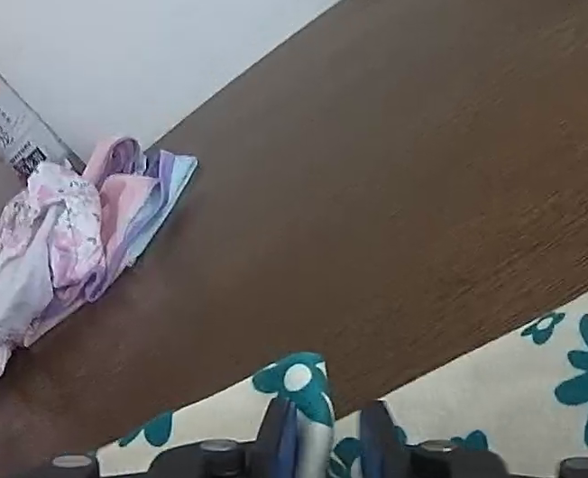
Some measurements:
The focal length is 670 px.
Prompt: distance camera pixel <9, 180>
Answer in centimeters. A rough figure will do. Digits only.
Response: 68

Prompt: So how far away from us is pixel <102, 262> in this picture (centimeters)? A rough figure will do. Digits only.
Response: 46

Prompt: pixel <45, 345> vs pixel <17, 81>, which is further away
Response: pixel <17, 81>

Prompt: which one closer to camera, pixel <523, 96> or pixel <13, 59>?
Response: pixel <523, 96>

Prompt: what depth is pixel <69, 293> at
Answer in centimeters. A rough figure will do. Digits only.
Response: 46

